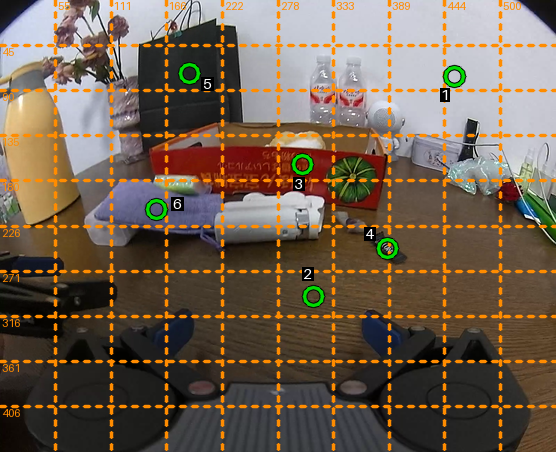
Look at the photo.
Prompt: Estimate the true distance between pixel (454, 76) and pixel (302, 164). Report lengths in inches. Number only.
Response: 19.6

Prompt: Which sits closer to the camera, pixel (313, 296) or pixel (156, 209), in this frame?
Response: pixel (313, 296)

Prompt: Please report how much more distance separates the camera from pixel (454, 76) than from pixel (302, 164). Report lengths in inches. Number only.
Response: 4.2

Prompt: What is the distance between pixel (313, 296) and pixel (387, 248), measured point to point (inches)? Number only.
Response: 3.7

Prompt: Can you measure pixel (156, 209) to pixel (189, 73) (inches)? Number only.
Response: 16.4

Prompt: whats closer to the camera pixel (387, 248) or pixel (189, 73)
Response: pixel (387, 248)

